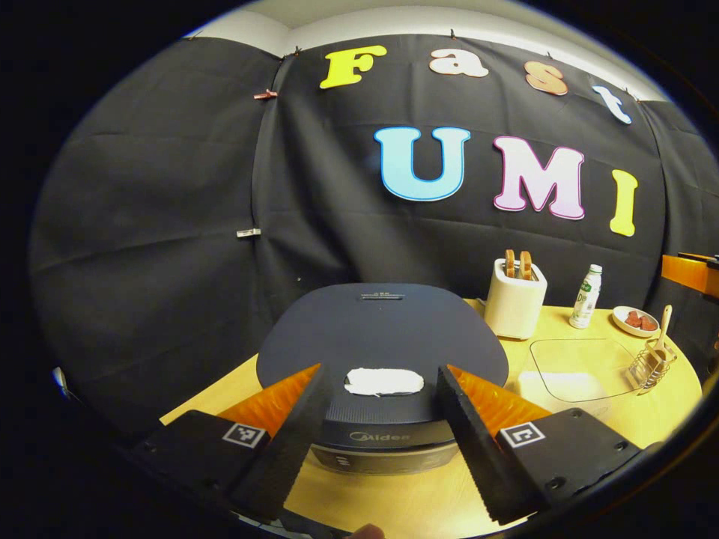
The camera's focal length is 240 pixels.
How far apart are the point at (404, 138) and the point at (550, 372) in real space, point to point, in mm? Roughly is fine. Just the number. -> 875
How far apart are the point at (457, 115) and the point at (284, 141) in real space, point to point, in mm? Roughly is fine. Just the number. -> 673
How far apart are the point at (450, 379) and the point at (183, 296) in real space, point to point, in mm? Roughly is fine. Just the number. -> 828
Identify the one closer to the camera: the point at (284, 141) or the point at (450, 379). -> point at (450, 379)
Which object has the greater depth, the point at (543, 150) or the point at (457, 115)? -> point at (457, 115)
How far off is the point at (550, 372) from whoever took this picture, in mm? Roughly is fine. Just the number. -> 322
the depth at the point at (404, 138), in mm? Roughly is fine. Just the number. -> 704
